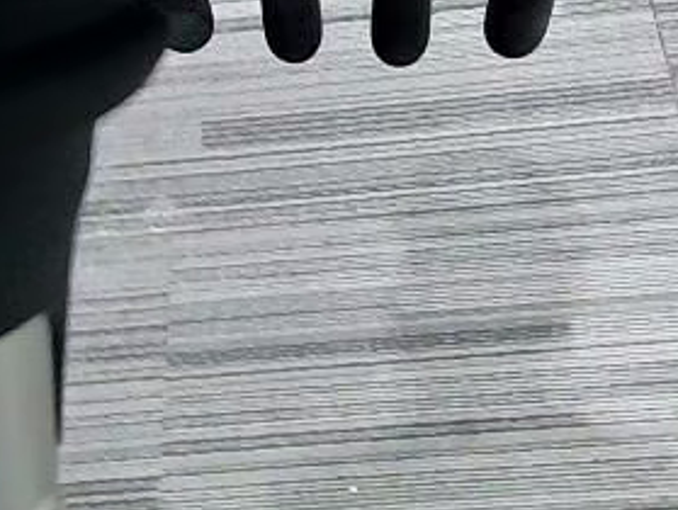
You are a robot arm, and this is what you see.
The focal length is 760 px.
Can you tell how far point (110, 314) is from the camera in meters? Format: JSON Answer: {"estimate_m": 0.639}
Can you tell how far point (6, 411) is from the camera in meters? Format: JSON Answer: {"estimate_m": 0.074}
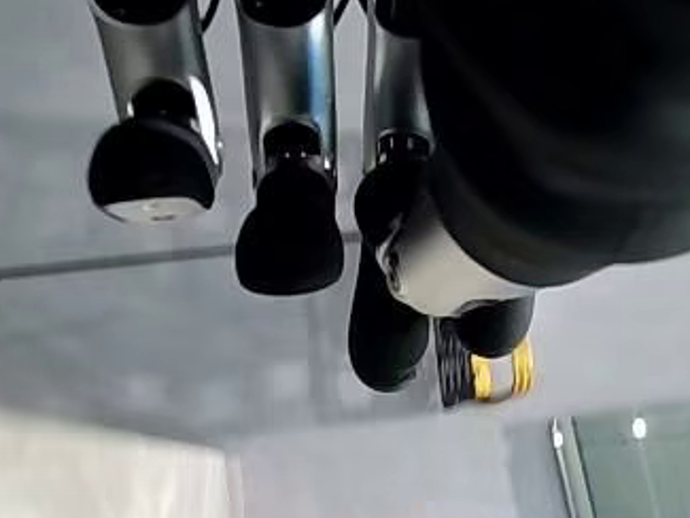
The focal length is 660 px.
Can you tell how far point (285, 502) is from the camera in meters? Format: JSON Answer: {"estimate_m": 0.601}
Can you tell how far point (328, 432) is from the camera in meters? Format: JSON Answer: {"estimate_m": 0.623}
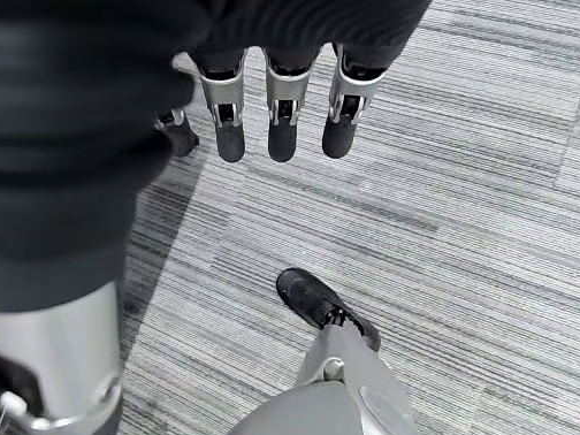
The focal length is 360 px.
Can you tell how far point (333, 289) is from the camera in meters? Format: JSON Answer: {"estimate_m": 0.596}
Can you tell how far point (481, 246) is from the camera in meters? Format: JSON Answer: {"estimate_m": 0.576}
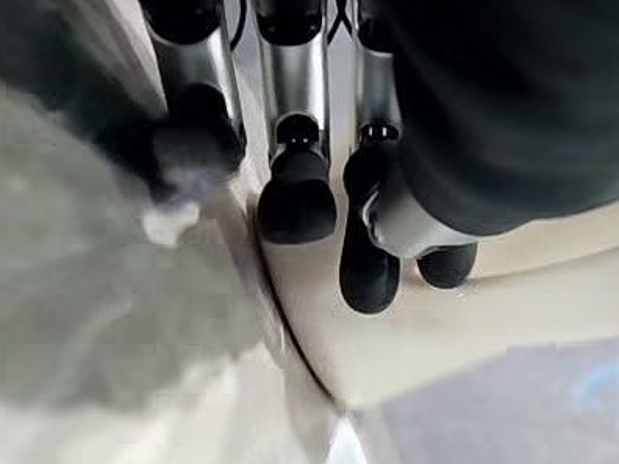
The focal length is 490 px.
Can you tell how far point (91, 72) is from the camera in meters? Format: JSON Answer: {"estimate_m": 0.111}
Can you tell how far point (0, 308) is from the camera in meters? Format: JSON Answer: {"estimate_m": 0.070}
